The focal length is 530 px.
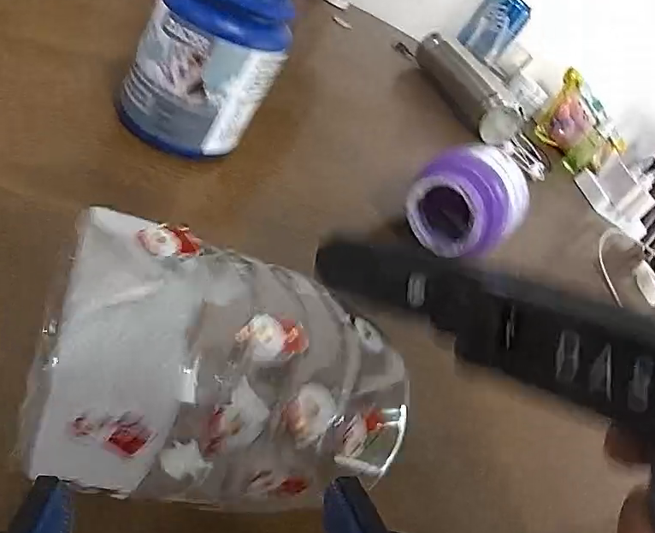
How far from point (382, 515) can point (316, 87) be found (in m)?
0.316

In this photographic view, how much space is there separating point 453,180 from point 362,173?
0.075 metres

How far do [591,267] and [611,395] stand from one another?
522mm

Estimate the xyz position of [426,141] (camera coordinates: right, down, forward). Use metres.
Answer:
(0.090, -0.110, 0.452)

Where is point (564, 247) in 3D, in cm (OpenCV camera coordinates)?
(25.3, -2.8, 51.9)

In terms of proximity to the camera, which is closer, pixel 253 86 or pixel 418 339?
pixel 253 86

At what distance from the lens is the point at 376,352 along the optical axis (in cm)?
13.3

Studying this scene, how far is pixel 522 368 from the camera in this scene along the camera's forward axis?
0.314 ft

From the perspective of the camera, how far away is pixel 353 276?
6.06 inches

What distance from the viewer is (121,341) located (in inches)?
3.71

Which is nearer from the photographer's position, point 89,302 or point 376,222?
point 89,302

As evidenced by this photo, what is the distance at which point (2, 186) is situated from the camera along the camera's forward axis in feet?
0.569

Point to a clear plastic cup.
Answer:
(217, 397)

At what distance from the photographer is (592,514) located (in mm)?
266

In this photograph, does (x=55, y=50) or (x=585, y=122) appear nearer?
(x=55, y=50)

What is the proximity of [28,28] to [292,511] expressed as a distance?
294 millimetres

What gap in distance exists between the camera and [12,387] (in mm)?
129

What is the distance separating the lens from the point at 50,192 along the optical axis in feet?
0.604
